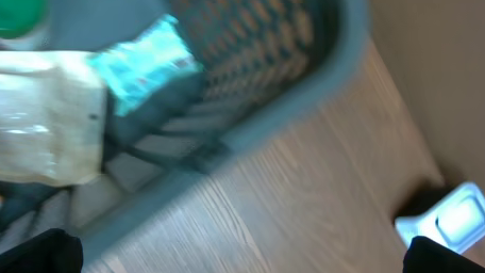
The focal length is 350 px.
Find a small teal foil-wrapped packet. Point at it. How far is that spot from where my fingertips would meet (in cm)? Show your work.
Where the fingertips would meet: at (234, 250), depth ≈ 9.5 cm
Small teal foil-wrapped packet: at (144, 62), depth ≈ 40.7 cm
Ahead = object depth − fingertip depth = 40.7 − 9.5 = 31.2 cm
Right of the fingertips ≈ -11.0 cm
Down from the fingertips ≈ -11.1 cm
Distance = √(ahead² + right² + down²) = √(31.2² + (-11.0)² + (-11.1)²) = 34.9 cm
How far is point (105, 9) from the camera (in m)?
0.418
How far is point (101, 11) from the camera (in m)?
0.417
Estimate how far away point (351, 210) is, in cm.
57.1
